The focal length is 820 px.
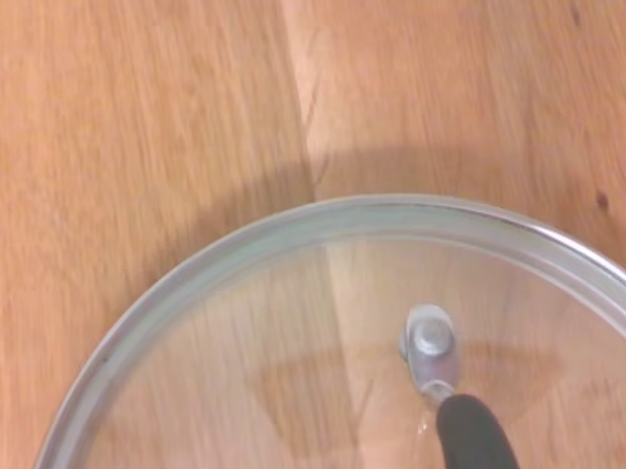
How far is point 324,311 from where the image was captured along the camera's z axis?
208 mm

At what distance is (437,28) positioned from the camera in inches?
9.15

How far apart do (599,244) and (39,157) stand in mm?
147

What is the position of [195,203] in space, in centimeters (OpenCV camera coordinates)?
(-3.0, -0.8, 21.2)

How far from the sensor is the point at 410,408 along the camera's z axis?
0.20 meters

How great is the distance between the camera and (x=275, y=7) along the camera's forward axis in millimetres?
229

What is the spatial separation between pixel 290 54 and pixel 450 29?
0.04m

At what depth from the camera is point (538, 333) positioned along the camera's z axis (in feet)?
0.69

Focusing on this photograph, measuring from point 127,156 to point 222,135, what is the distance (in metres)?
0.03

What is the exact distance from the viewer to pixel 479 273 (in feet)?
0.69

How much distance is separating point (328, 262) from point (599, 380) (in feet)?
0.24

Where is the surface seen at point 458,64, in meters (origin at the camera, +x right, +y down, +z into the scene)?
(0.040, -0.046, 0.230)

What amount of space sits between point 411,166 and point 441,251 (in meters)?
0.03

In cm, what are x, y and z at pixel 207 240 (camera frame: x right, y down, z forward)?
(-2.7, 0.2, 21.0)

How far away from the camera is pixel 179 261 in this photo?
209 millimetres

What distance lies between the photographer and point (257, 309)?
0.21 metres

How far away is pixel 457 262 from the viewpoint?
0.695 ft

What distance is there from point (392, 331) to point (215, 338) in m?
0.04
